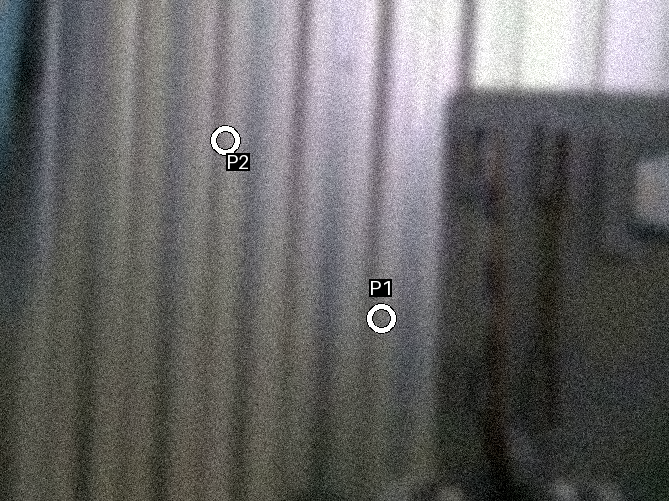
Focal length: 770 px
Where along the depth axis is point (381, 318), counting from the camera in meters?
~0.373m
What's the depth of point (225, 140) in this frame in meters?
~0.375m
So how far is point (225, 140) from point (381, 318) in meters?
~0.114m
